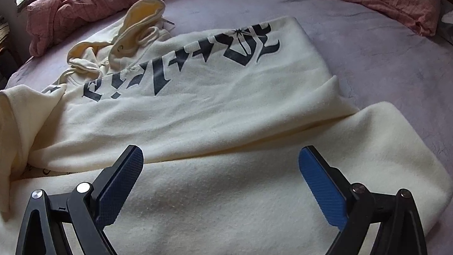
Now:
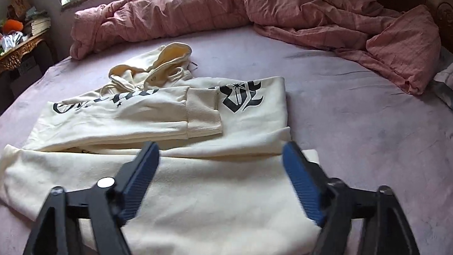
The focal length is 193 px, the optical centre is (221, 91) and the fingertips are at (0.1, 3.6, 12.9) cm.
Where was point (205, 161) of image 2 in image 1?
[231, 155]
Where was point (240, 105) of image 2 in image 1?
[251, 55]
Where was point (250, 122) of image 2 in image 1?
[275, 75]
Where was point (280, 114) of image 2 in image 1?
[317, 60]
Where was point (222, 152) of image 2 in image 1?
[256, 135]
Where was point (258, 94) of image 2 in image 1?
[272, 38]
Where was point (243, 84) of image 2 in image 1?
[247, 29]
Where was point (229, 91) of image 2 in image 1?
[229, 40]
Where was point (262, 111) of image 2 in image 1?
[288, 58]
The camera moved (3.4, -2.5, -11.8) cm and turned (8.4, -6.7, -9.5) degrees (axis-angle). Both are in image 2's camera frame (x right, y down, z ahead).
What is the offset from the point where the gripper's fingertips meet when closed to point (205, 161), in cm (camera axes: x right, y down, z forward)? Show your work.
Match in image 1: (231, 155)
Lens distortion: small
With the camera's turn undone = (231, 155) rotated by (-8.4, 6.7, 9.5) degrees = (241, 192)
Disparity in x = 241 - 205 = 36 px
Pixels from centre = 241 - 221 = 20 px
Depth = (focal length * move right - pixels from centre * move ahead) / disparity = (193 * 3.4 - 20 * (-11.8)) / 36 = (656.2 - (-236)) / 36 = 892.2 / 36 = 24.8 cm
Right of the camera ~ -2.1 cm
Down from the camera ~ 9.5 cm
Offset = (right, down, depth) - fingertips = (-2.1, 9.5, 24.8) - (0.1, 3.6, 12.9) = (-2.2, 5.9, 11.9) cm
Between the fingers? no
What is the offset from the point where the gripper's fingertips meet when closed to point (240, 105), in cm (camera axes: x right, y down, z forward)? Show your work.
Match in image 1: (251, 55)
Lens distortion: small
With the camera's turn undone = (251, 55) rotated by (-8.4, 6.7, 9.5) degrees = (277, 90)
Disparity in x = 277 - 240 = 37 px
Pixels from centre = 277 - 221 = 56 px
Depth = (focal length * move right - pixels from centre * move ahead) / disparity = (193 * 3.4 - 56 * (-11.8)) / 37 = (656.2 - (-660.8)) / 37 = 1317 / 37 = 35.6 cm
Right of the camera ~ 3.7 cm
Down from the camera ~ 2.6 cm
Offset = (right, down, depth) - fingertips = (3.7, 2.6, 35.6) - (0.1, 3.6, 12.9) = (3.6, -1.0, 22.7) cm
Between the fingers? no
